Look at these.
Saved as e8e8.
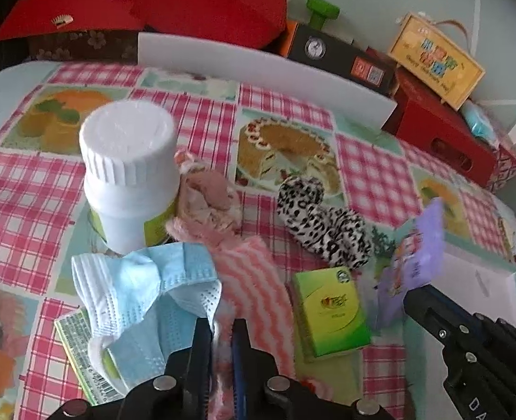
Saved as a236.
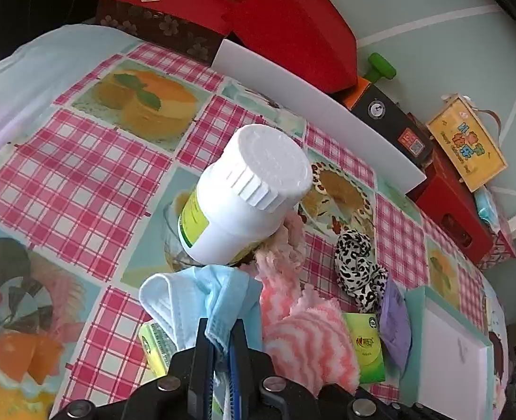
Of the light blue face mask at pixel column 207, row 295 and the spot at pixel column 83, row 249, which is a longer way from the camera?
the spot at pixel column 83, row 249
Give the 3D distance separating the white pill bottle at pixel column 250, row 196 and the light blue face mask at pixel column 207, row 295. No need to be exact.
5 cm
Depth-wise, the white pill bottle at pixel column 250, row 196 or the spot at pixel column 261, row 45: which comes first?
the white pill bottle at pixel column 250, row 196
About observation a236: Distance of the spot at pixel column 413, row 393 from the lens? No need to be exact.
21 cm
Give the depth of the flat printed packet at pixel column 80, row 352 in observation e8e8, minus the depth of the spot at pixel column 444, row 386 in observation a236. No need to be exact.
-16 cm
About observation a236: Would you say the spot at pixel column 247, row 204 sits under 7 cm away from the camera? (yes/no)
no
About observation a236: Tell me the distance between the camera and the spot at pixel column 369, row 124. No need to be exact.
42 cm
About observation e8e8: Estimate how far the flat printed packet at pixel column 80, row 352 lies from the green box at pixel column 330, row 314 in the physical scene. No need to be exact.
15 cm
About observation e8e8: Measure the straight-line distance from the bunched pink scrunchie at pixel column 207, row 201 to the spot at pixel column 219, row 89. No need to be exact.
19 cm
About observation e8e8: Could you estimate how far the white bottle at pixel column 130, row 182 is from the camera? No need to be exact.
13 cm
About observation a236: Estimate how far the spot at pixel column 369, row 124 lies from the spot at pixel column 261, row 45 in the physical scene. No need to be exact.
20 cm
